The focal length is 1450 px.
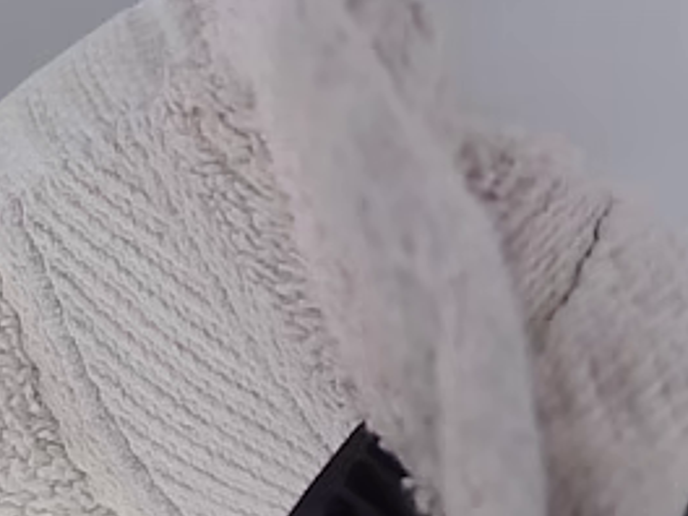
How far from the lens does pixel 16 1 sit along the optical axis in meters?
0.174

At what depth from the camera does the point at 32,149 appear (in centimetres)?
16.5

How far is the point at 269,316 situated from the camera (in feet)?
0.543

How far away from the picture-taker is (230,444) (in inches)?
6.68

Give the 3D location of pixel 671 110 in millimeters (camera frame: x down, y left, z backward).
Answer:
(-17, -38, -166)

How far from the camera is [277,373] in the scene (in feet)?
0.548

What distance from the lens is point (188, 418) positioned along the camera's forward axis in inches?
6.67

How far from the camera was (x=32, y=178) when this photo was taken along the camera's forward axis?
16.5 centimetres

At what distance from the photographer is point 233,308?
166 millimetres

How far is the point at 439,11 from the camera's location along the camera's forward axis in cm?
16.7

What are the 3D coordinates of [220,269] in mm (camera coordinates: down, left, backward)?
(1, 14, -165)
